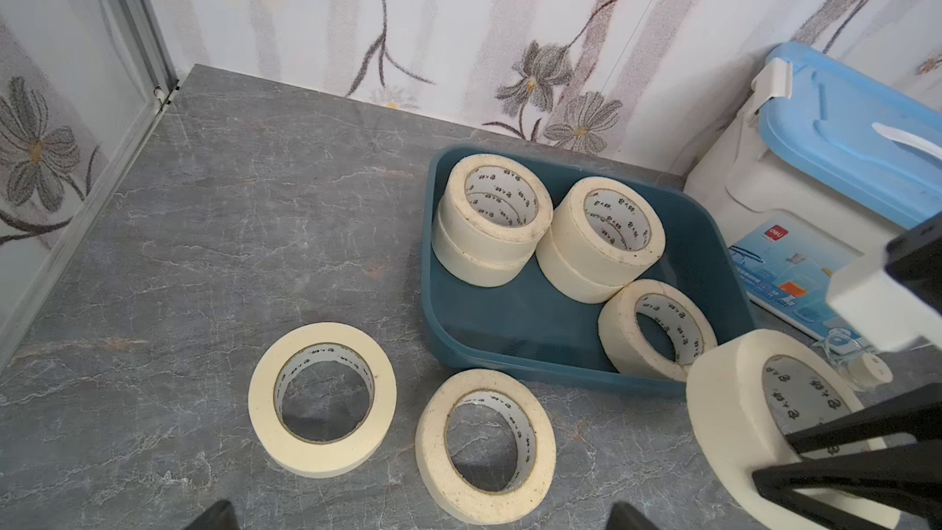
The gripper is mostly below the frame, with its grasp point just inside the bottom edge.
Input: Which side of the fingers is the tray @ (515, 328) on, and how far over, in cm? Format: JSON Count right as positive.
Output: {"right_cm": 10.6}
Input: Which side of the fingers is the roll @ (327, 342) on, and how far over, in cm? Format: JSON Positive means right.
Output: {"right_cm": -7.7}
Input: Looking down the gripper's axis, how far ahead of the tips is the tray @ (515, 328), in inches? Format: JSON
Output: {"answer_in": 11.5}
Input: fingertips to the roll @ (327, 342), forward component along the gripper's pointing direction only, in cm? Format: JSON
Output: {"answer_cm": 21.6}
